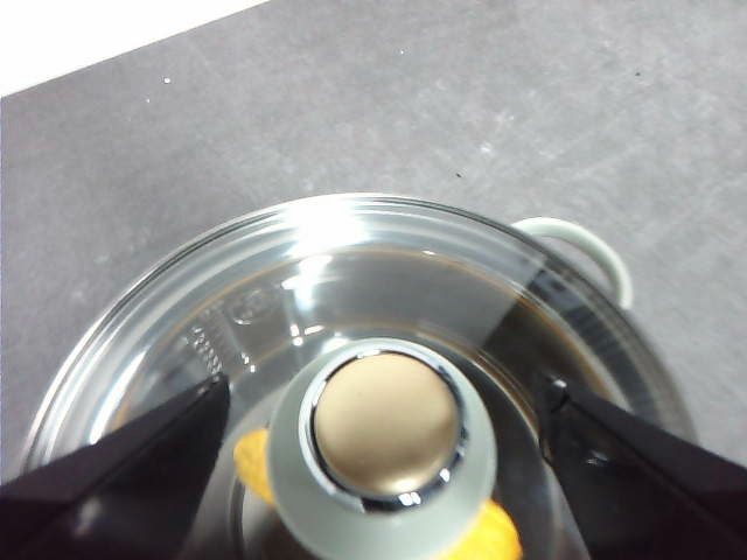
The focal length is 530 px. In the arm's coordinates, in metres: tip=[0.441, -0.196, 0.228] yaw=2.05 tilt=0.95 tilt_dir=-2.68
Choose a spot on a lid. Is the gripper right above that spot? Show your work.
Lid: at (350, 302)
Going straight down, the gripper lands at: (380, 410)
Offset right in the image ≈ -0.014 m
Offset up in the image ≈ 0.088 m
Image right, in the arm's axes = (cos(yaw), sin(yaw)) = (cos(2.05), sin(2.05)) = (-0.461, 0.887)
Image up, in the arm's axes = (-sin(yaw), cos(yaw)) = (-0.887, -0.461)
Move = offset right * image right + offset up * image up = -0.014 * (-0.461, 0.887) + 0.088 * (-0.887, -0.461) = (-0.072, -0.053) m
New position = tip + move = (0.441, -0.196) + (-0.072, -0.053) = (0.369, -0.249) m
Distance to move = sqrt((-0.072)^2 + (-0.053)^2) = 0.089 m
Lined up (within 0.02 m)? 0.089 >= 0.02, so no
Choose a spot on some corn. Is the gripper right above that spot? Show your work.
Corn: at (496, 539)
Going straight down, the gripper lands at: (380, 410)
Offset right in the image ≈ 0.051 m
Offset up in the image ≈ -0.017 m
Image right, in the arm's axes = (cos(yaw), sin(yaw)) = (cos(2.05), sin(2.05)) = (-0.461, 0.887)
Image up, in the arm's axes = (-sin(yaw), cos(yaw)) = (-0.887, -0.461)
Move = offset right * image right + offset up * image up = 0.051 * (-0.461, 0.887) + (-0.017) * (-0.887, -0.461) = (-0.008, 0.053) m
New position = tip + move = (0.441, -0.196) + (-0.008, 0.053) = (0.433, -0.143) m
Distance to move = sqrt((-0.008)^2 + 0.053^2) = 0.054 m
Lined up (within 0.02 m)? 0.054 >= 0.02, so no
